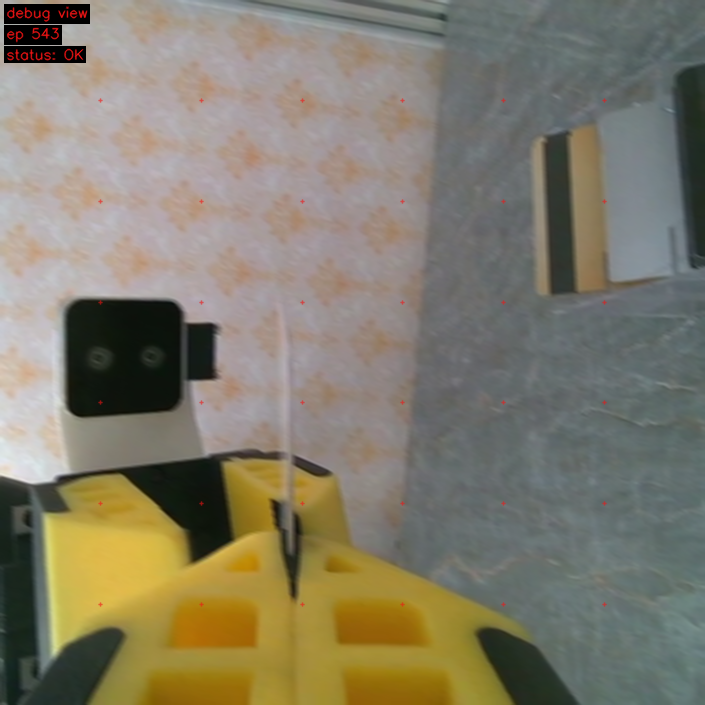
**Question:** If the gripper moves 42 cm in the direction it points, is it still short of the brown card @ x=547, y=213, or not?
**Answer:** no

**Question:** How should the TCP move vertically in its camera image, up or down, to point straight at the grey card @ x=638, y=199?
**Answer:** up

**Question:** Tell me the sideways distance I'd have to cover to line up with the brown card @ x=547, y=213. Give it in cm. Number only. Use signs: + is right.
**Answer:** 13.0

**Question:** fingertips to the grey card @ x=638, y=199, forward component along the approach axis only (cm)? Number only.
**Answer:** 19.3

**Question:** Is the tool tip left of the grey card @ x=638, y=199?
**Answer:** yes

